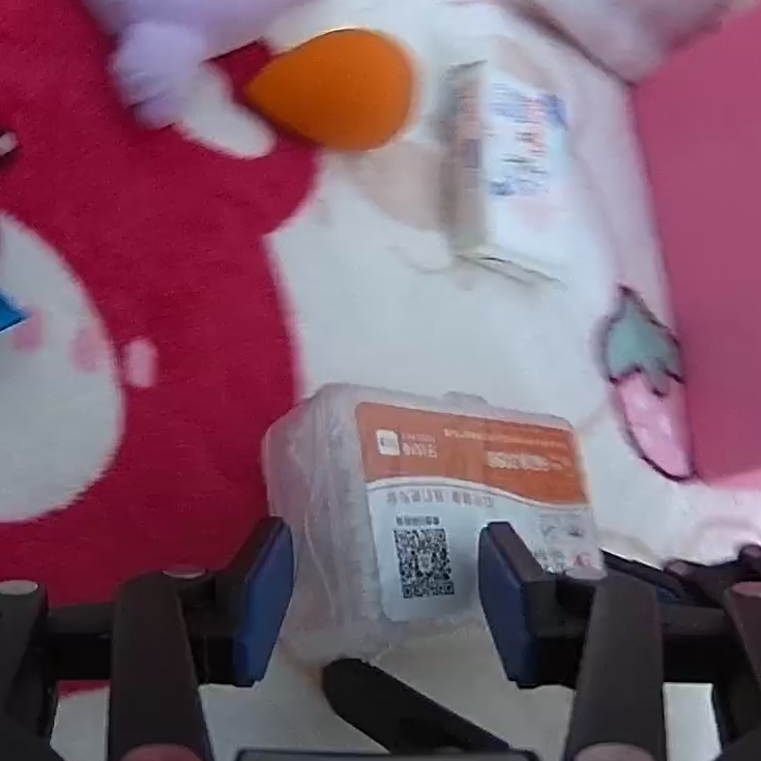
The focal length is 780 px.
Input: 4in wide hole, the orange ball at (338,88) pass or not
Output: Yep
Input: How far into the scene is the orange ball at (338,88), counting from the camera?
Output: Around 9.0in
